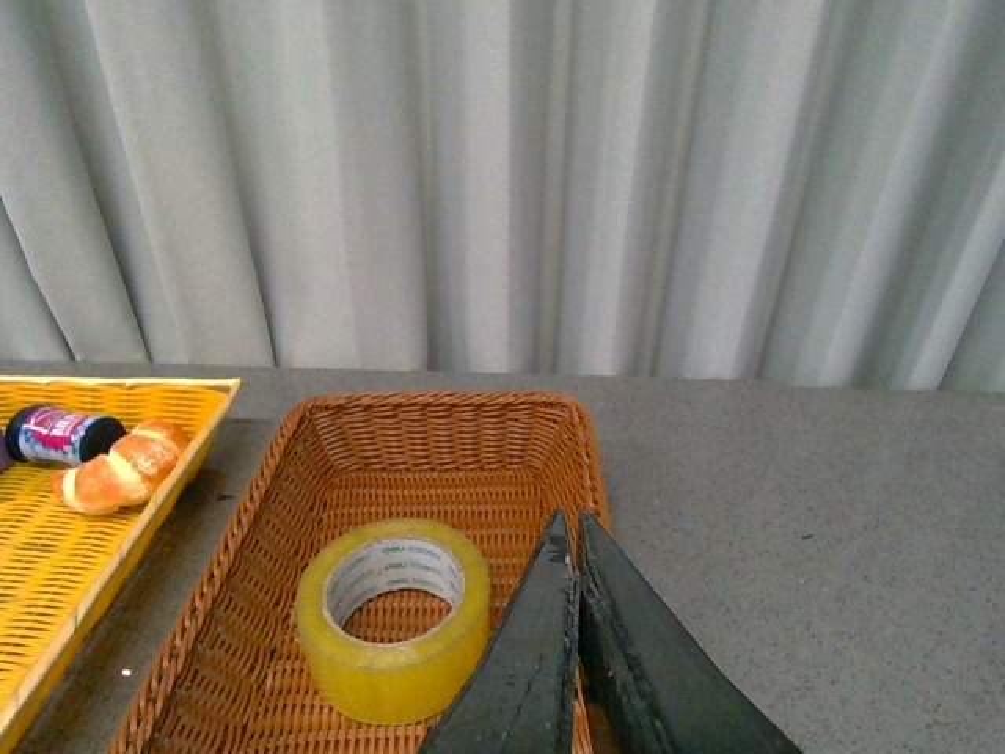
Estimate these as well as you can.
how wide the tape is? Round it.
10 centimeters

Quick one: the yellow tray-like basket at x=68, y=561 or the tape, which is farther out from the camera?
the yellow tray-like basket

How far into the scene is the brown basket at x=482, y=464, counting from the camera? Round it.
53 centimeters

